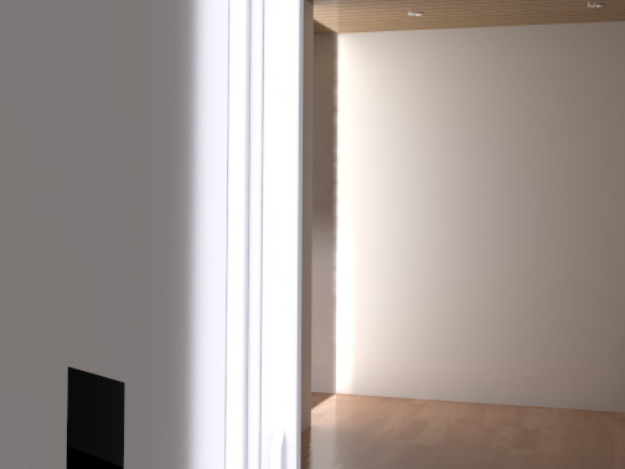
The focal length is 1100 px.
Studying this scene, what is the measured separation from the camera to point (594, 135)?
7780mm

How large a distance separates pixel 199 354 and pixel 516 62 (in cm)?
651

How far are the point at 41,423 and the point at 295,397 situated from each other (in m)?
0.44

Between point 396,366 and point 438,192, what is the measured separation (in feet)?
4.30

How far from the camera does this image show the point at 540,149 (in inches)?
310

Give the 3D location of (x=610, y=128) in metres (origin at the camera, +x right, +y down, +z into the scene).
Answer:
(2.07, -0.74, 7.75)

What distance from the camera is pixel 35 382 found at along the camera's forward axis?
1.85 m

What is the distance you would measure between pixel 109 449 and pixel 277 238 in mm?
445

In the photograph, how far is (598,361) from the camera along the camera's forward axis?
25.6 ft

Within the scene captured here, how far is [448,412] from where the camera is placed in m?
7.66

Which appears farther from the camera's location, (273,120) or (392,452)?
(392,452)

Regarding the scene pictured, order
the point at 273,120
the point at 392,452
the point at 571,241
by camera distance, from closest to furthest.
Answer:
the point at 273,120 < the point at 392,452 < the point at 571,241

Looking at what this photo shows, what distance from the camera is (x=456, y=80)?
8.03m

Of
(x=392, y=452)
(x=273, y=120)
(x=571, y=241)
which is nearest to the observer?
(x=273, y=120)

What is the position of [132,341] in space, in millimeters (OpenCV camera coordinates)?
(-295, 175, 1798)

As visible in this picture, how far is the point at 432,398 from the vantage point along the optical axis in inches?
320

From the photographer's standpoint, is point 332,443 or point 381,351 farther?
point 381,351

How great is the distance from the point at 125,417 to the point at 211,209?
1.22 ft

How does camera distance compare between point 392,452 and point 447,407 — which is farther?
point 447,407

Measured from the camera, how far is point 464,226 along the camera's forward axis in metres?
8.04

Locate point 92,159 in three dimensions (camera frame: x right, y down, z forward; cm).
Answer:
(-37, -12, 181)

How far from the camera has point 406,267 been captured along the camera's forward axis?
816 centimetres

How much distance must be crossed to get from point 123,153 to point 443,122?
6427 mm
